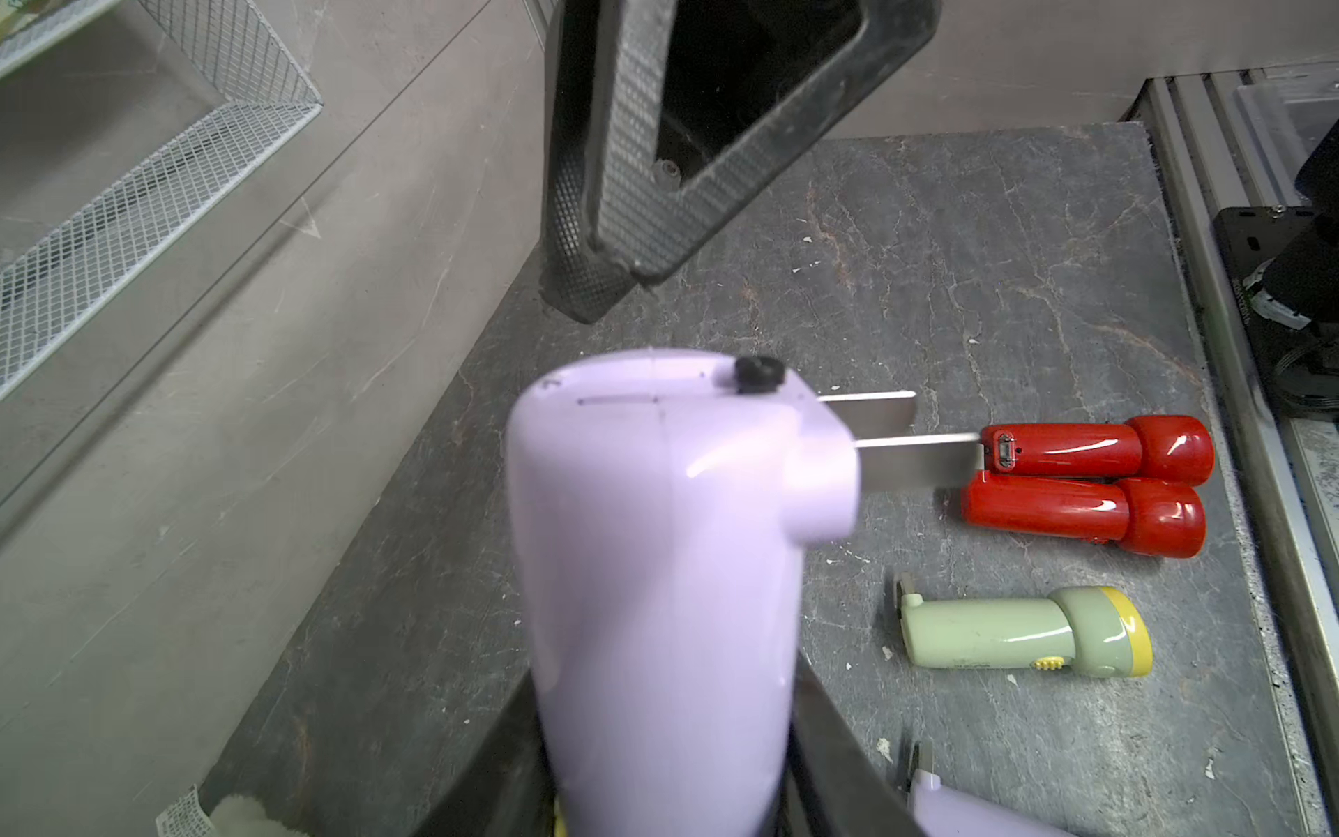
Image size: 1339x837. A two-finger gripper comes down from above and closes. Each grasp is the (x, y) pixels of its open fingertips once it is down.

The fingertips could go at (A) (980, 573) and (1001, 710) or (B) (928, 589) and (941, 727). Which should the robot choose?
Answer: A

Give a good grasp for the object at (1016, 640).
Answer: [[990, 587], [1017, 691]]

